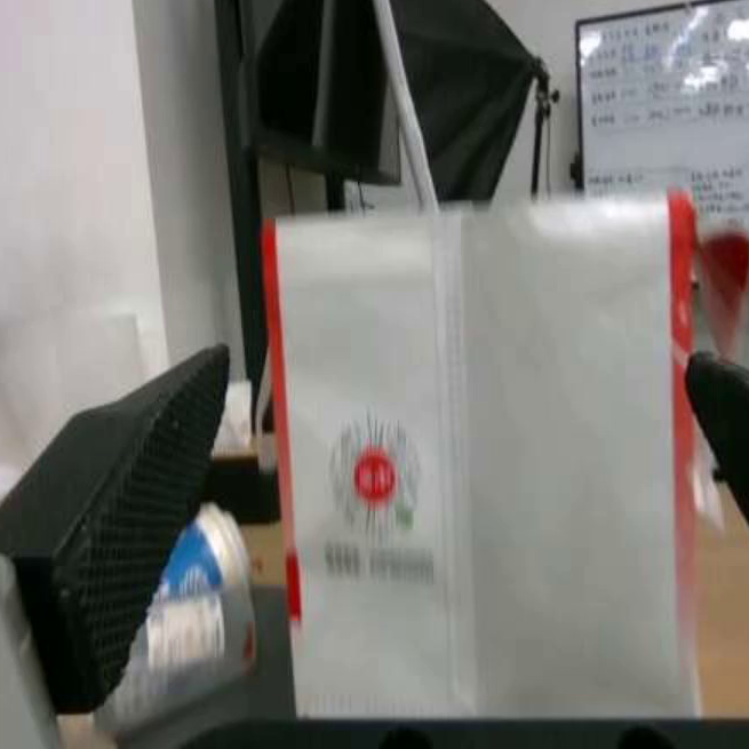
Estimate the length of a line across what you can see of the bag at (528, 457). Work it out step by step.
Real size: about 17.8 cm
Opposite edges: (279, 460), (684, 456)
Apparent size = sqrt((684 - 279)^2 + (460 - 456)^2) = 405 px
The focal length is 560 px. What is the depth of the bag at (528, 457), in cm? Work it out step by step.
Distance = focal length * real size / apparent size = 560 * 17.8 / 405 = 24.6 cm
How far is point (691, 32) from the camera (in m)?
2.19
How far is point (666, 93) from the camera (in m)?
2.23
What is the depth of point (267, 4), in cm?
81.5
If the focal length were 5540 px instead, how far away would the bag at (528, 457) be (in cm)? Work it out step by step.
Distance = focal length * real size / apparent size = 5540 * 17.8 / 405 = 243.5 cm
